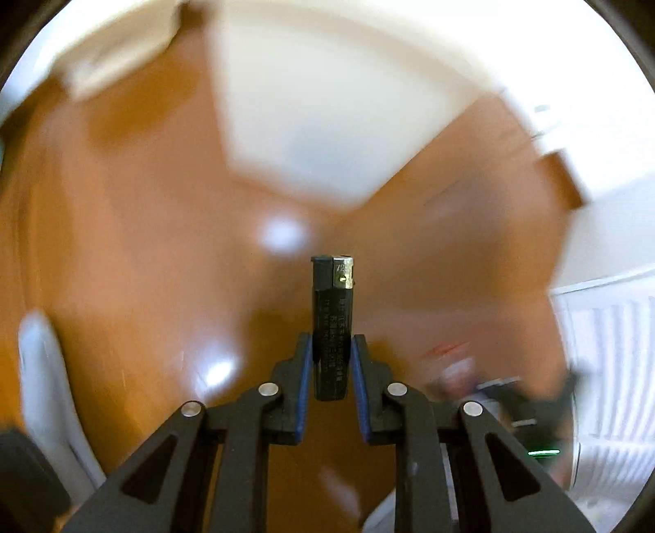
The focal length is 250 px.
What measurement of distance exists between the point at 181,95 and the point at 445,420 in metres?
0.477

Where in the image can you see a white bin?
(328, 115)

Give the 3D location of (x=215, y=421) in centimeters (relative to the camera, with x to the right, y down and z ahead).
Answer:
(-3.7, 4.7, 6.8)

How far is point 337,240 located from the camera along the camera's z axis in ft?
0.937

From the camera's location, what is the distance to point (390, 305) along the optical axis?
288 mm

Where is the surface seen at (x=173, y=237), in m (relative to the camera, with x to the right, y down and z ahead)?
(-0.170, -0.045, 0.240)

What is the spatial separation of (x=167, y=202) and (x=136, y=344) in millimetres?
165

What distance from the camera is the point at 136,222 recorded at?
0.753ft

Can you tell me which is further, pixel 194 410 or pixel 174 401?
pixel 174 401

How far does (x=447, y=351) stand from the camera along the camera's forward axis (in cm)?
29.6

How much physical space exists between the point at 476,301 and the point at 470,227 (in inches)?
4.64

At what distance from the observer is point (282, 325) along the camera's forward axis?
255 millimetres

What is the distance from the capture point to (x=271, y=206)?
0.900 feet

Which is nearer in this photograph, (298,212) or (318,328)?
(318,328)

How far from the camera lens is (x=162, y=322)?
0.222 metres

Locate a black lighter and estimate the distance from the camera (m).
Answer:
(333, 312), 0.112 m

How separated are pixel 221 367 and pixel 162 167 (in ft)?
0.833

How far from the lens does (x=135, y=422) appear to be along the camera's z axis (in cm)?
18.8
